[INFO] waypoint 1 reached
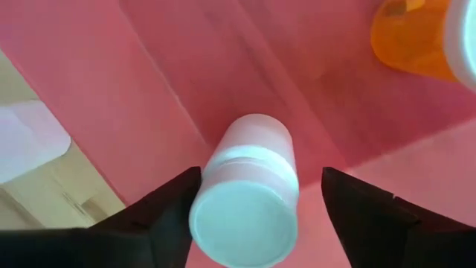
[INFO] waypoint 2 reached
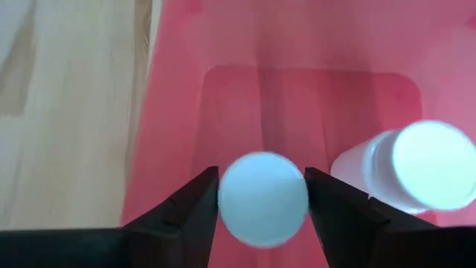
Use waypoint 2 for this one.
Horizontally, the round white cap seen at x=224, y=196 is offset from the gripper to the left.
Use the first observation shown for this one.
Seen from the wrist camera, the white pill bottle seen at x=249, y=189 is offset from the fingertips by 0.9 centimeters left.
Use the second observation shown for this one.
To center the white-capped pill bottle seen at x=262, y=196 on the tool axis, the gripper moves 0.3 centimeters left and 0.1 centimeters down.
